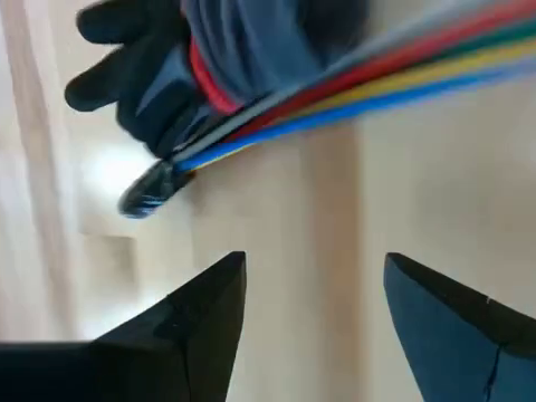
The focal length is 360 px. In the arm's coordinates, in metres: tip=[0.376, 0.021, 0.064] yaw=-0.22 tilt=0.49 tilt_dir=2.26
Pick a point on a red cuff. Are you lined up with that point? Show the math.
Red cuff: at (207, 82)
Going straight down, the gripper lands at: (359, 238)
Gap right in the picture ~ -0.045 m
Gap up in the picture ~ 0.063 m
Picture right, in the arm's axes = (cos(yaw), sin(yaw)) = (cos(-0.22), sin(-0.22)) = (0.976, -0.218)
Picture up, in the arm's axes = (-sin(yaw), cos(yaw)) = (0.218, 0.976)
Move = gap right * picture right + gap up * picture up = -0.045 * (0.976, -0.218) + 0.063 * (0.218, 0.976) = (-0.030, 0.071) m
New position = tip + move = (0.376, 0.021) + (-0.030, 0.071) = (0.346, 0.092) m
Distance to move = sqrt((-0.030)**2 + 0.071**2) = 0.077 m
Lined up (within 0.02 m)? 0.077 >= 0.02, so no
